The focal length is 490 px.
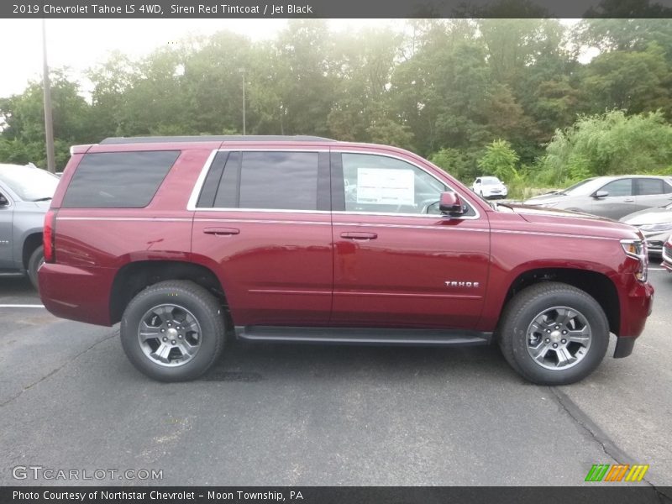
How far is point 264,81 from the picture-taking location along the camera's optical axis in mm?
50562

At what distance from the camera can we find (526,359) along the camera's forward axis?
153 inches

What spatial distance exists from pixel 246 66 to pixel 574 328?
51234 millimetres

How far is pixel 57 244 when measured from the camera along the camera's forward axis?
3.97 m

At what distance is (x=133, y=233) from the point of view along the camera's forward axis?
3869 millimetres

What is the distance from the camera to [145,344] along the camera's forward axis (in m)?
4.00

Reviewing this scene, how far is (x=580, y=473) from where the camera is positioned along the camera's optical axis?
2.79 metres

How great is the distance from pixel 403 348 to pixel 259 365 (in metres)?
1.41

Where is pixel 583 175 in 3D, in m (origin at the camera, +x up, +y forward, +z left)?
(4.09, 25.95, -13.18)

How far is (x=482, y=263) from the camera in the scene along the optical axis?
379cm

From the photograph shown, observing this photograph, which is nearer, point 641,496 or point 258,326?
point 641,496

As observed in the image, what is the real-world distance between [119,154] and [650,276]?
27.4 ft

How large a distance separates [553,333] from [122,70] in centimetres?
5384

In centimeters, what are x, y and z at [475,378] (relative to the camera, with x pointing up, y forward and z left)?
(-106, 409, -117)

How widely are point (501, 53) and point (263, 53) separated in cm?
3034

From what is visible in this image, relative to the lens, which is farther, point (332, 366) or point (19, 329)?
point (19, 329)

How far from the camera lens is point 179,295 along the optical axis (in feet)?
12.8

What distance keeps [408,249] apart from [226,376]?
6.18ft

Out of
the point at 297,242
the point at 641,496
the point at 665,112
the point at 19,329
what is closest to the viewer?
the point at 641,496

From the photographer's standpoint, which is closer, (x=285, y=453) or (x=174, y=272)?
(x=285, y=453)

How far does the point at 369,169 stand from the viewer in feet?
13.1

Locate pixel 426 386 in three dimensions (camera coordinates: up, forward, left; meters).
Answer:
(-1.09, 3.93, -0.73)

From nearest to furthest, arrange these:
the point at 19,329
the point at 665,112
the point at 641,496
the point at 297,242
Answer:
the point at 641,496
the point at 297,242
the point at 19,329
the point at 665,112
